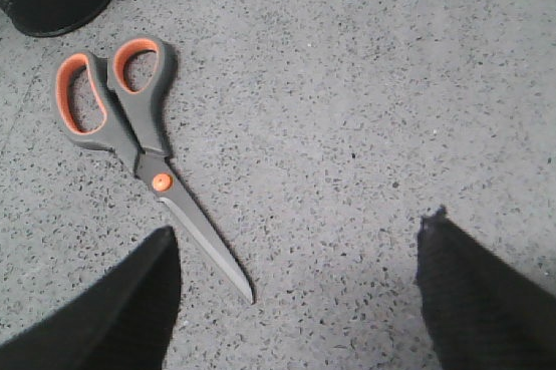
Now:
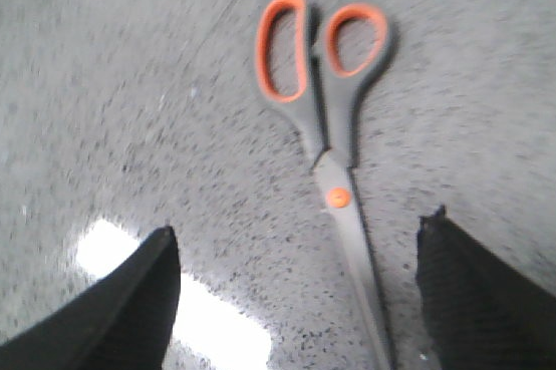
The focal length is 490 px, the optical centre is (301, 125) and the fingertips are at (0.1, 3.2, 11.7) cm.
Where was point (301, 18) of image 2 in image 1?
[89, 66]
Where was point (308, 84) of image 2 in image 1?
[109, 109]
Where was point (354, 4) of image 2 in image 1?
[129, 40]
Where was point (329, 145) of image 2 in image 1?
[142, 148]
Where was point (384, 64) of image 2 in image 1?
[171, 74]
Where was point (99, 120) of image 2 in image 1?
out of view
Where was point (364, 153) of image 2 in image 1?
[176, 144]
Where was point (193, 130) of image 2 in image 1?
[22, 198]
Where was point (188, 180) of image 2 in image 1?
[29, 239]
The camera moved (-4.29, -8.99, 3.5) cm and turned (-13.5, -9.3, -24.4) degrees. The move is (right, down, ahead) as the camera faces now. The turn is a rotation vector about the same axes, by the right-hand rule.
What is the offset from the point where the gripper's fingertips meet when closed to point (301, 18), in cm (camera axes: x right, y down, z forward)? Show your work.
In image 1: (89, 66)
Lens distortion: small
With the camera's turn undone = (89, 66) rotated by (13.5, 9.3, 24.4) degrees = (232, -118)
Disparity in y = -118 - 18 = -136 px
Pixels from centre = -118 - 125 = -243 px
Depth = (focal length * move down - pixels from centre * move ahead) / disparity = (490 * (-8.99) - (-243) * 3.5) / (-136) = (-4405.1 - (-850.5)) / (-136) = -3554.6 / (-136) = 26.1 cm
Right of the camera = (x - centre x) * depth / focal length = (301 - 301) * 26.1 / 490 = 0.0 cm
Down from the camera = (y - centre y) * depth / focal length = (18 - 125) * 26.1 / 490 = -5.7 cm
Offset = (right, down, depth) - fingertips = (0.0, -5.7, 26.1) - (0.1, 3.2, 11.7) = (-0.1, -8.9, 14.4) cm
Would closing now pinch that exact spot? no
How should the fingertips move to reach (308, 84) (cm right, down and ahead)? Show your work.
In image 1: (109, 109)
Lens distortion: small
With the camera's turn undone = (109, 109) rotated by (13.5, 9.3, 24.4) degrees = (234, -66)
Disparity in y = -66 - 84 = -150 px
Pixels from centre = -66 - 125 = -191 px
Depth = (focal length * move down - pixels from centre * move ahead) / disparity = (490 * (-8.99) - (-191) * 3.5) / (-150) = (-4405.1 - (-668.5)) / (-150) = -3736.6 / (-150) = 24.9 cm
Right of the camera = (x - centre x) * depth / focal length = (308 - 301) * 24.9 / 490 = 0.4 cm
Down from the camera = (y - centre y) * depth / focal length = (84 - 125) * 24.9 / 490 = -2.1 cm
Offset = (right, down, depth) - fingertips = (0.4, -2.1, 24.9) - (0.1, 3.2, 11.7) = (0.3, -5.3, 13.2) cm
Would closing now pinch that exact spot? no
